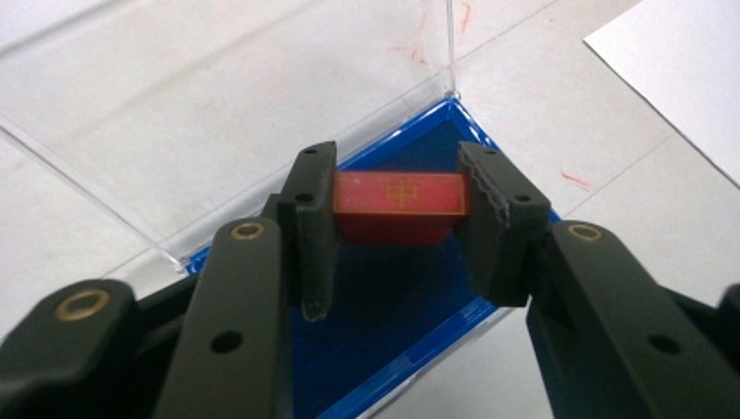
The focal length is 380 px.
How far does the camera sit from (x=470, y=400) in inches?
5.70

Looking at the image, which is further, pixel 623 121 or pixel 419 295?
pixel 623 121

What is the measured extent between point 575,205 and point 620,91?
0.07 m

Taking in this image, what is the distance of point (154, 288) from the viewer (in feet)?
0.52

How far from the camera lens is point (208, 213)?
0.17 meters

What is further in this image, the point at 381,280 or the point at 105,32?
the point at 105,32

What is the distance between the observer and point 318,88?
0.613ft

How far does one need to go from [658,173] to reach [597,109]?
0.04m

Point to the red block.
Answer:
(400,205)

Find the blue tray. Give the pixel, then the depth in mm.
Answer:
(419, 348), 136 mm

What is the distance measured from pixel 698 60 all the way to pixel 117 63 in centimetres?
29.6

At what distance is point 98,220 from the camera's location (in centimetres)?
16.6

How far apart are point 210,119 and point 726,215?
0.788 feet

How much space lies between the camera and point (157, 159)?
0.17 m

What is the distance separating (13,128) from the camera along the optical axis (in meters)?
0.18

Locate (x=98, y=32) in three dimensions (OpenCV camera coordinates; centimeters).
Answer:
(-14.2, -9.3, 19.6)

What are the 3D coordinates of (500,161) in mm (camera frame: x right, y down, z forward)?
(34, -13, 99)

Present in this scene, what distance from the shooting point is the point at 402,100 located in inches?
7.30

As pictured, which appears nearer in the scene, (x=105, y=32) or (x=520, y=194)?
(x=520, y=194)

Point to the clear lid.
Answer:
(217, 112)
